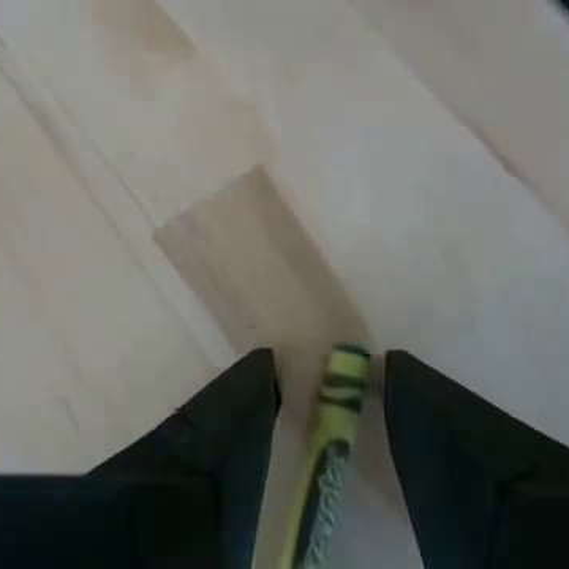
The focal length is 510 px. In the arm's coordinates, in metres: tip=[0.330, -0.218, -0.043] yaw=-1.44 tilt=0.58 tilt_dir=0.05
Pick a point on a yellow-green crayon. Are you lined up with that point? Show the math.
Yellow-green crayon: at (327, 459)
Spot straight below the gripper: (332, 378)
Offset right in the picture ≈ -0.002 m
Offset up in the picture ≈ -0.016 m
Picture right, in the arm's axes = (cos(yaw), sin(yaw)) = (cos(-1.44), sin(-1.44)) = (0.130, -0.991)
Picture up, in the arm's axes = (-sin(yaw), cos(yaw)) = (0.991, 0.130)
Move = offset right × picture right + offset up × picture up = -0.002 × (0.130, -0.991) + (-0.016) × (0.991, 0.130) = (-0.016, 0.000) m
New position = tip + move = (0.330, -0.218) + (-0.016, 0.000) = (0.314, -0.218) m
Distance to move = √((-0.016)² + 0.000²) = 0.016 m
Lined up (within 0.02 m)? 0.016 < 0.02, so yes
